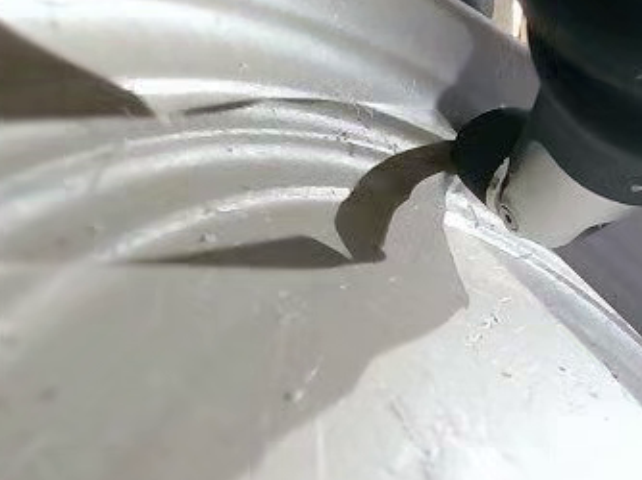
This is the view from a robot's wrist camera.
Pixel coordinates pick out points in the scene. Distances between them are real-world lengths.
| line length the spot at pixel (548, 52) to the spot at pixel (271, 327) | 6.9 cm |
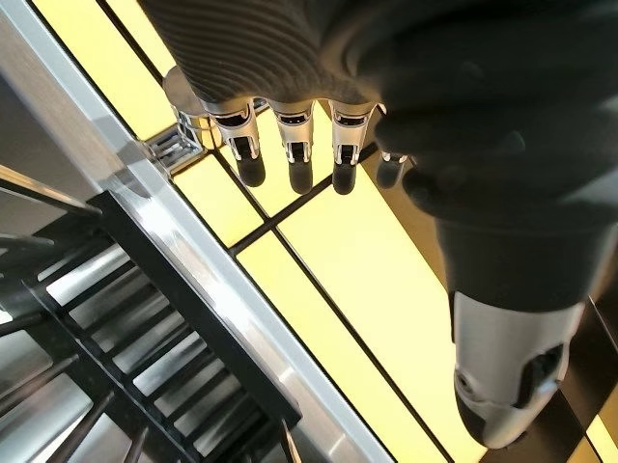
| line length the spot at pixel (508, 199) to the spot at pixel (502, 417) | 5.8 cm |
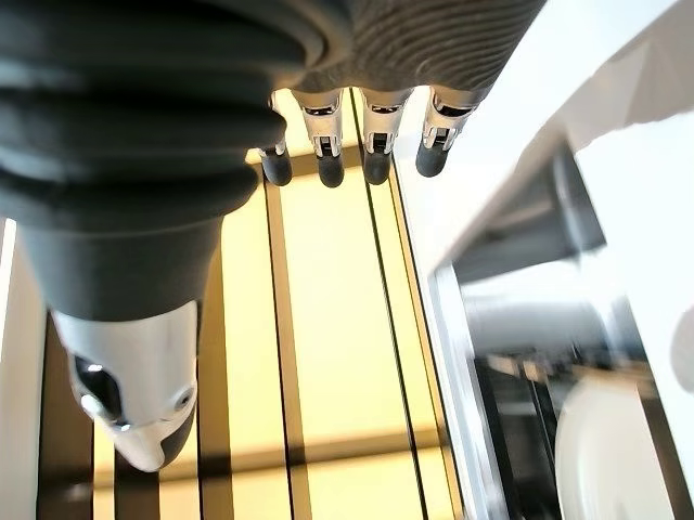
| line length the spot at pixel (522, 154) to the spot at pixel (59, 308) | 23.6 cm |
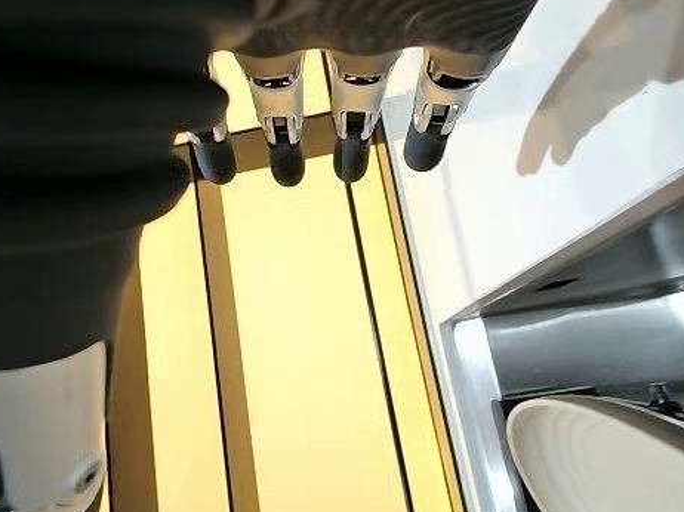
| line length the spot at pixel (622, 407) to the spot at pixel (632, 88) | 10.7 cm |
